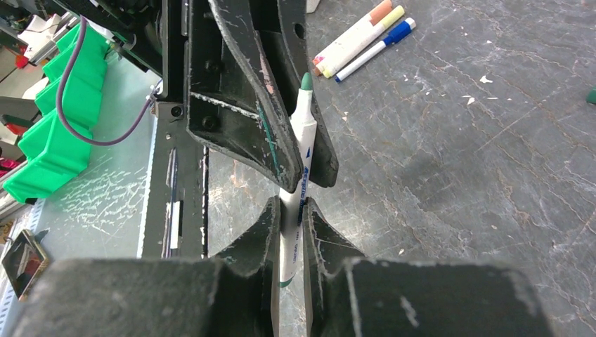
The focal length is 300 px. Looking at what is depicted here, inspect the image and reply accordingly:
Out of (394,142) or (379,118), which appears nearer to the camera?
(394,142)

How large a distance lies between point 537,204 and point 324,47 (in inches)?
12.18

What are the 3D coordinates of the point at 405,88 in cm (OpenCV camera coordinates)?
(11.9, -8.8, 33.0)

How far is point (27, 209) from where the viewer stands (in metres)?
0.68

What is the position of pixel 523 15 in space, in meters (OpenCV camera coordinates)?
(0.224, -0.152, 0.297)

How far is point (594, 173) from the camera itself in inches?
8.73

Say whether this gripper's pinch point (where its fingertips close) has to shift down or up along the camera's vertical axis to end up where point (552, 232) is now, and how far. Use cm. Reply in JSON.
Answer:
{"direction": "down", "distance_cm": 3.0}

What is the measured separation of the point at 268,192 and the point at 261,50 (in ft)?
0.80

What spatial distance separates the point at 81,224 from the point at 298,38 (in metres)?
0.58

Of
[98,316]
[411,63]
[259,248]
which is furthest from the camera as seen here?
[411,63]

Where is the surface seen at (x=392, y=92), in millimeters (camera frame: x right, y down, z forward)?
(106, -86, 336)

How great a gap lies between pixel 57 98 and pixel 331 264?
524 mm

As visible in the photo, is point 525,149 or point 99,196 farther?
point 99,196

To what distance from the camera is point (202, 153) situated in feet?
1.50

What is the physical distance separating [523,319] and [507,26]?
0.36 m

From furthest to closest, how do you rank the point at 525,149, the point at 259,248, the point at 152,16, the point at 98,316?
1. the point at 525,149
2. the point at 152,16
3. the point at 259,248
4. the point at 98,316

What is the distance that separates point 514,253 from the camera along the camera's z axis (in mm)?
226

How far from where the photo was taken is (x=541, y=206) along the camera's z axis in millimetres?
229

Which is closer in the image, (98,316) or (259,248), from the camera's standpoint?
(98,316)

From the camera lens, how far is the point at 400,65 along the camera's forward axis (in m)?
0.34

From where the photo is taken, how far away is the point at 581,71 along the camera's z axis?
0.25 meters

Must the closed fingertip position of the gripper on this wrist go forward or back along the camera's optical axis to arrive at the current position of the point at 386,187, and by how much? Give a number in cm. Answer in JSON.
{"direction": "forward", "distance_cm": 14.6}

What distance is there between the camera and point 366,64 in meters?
0.37

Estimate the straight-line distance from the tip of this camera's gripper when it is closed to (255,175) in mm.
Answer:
243

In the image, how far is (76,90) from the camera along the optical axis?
671 mm

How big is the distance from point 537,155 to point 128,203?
54.0cm

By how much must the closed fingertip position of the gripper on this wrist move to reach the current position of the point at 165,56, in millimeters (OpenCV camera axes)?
(-69, -78, 13)
